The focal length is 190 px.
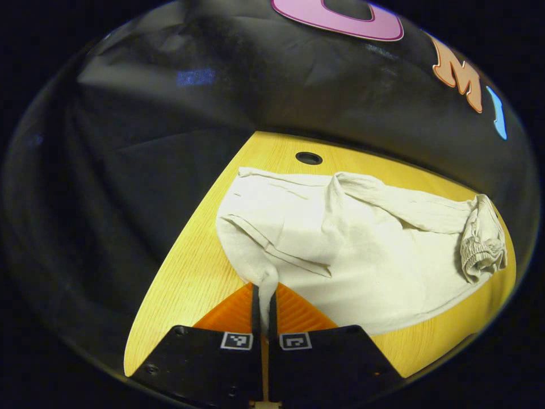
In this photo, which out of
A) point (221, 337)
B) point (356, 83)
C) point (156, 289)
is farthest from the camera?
point (356, 83)

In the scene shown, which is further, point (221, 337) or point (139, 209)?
point (139, 209)

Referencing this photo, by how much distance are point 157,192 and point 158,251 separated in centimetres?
12.6

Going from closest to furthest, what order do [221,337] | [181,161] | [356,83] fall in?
[221,337]
[356,83]
[181,161]

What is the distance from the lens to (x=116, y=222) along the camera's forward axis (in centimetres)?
21.4

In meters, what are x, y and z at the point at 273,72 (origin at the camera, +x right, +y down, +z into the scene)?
(0.003, -0.173, 0.158)

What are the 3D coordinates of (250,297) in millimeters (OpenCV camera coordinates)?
(-14, 66, 99)

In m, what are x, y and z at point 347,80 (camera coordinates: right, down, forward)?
(0.089, -0.164, 0.152)

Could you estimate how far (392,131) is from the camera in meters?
0.195

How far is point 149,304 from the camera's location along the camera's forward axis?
9.3cm

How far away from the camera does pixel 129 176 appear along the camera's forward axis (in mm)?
205

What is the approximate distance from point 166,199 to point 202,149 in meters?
0.107

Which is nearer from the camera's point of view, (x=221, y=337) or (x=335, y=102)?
(x=221, y=337)

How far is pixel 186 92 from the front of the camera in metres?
0.170

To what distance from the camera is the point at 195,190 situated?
0.269 metres

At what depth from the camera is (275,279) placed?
11.2 cm

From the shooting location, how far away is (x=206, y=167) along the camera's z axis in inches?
10.08

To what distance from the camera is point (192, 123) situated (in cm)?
20.4

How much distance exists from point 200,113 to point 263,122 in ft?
0.284

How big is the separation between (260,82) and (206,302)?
0.836ft

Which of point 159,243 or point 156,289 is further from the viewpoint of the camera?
point 159,243

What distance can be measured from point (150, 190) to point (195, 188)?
0.245ft

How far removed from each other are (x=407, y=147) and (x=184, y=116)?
324mm
